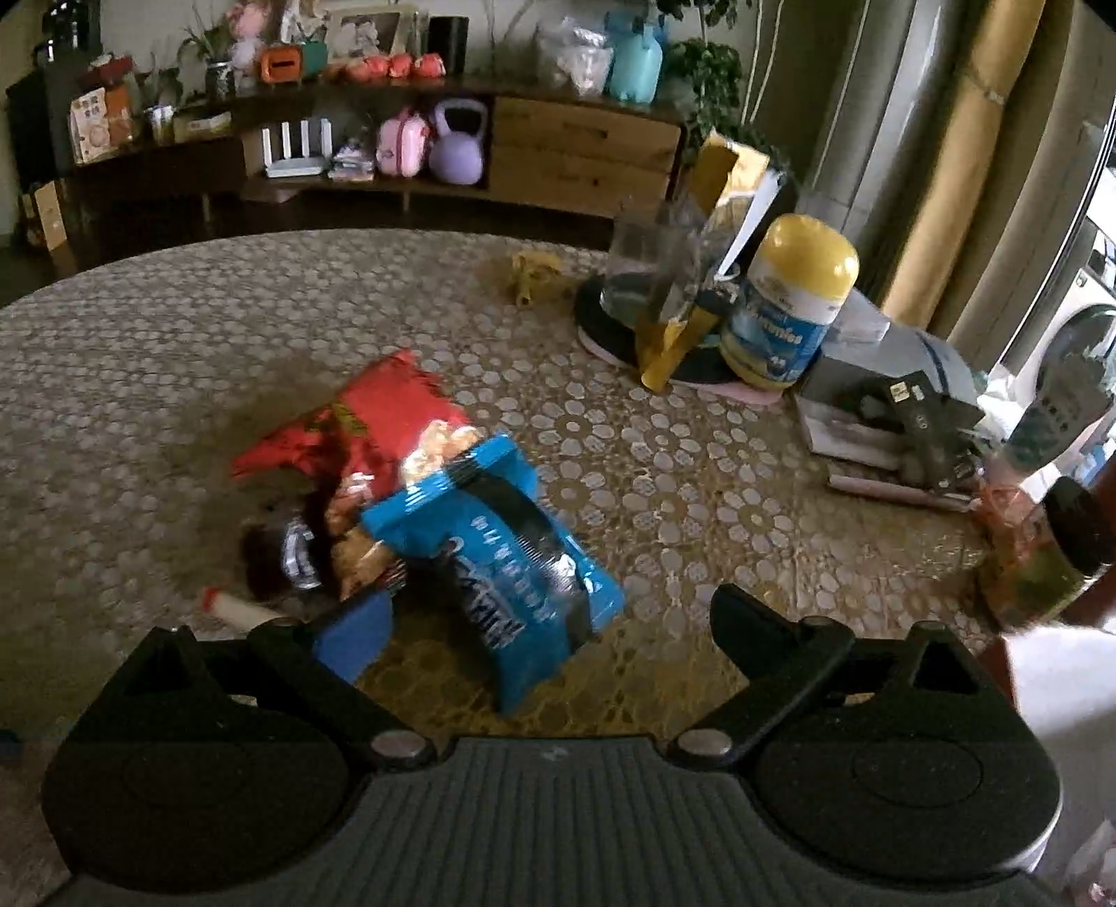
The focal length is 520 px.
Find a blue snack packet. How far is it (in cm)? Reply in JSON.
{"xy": [536, 599], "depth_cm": 17.2}
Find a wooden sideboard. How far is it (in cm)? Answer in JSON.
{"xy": [559, 152], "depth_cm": 120.5}
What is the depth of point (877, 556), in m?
0.24
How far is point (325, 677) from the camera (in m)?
0.07
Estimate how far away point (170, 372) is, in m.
0.27
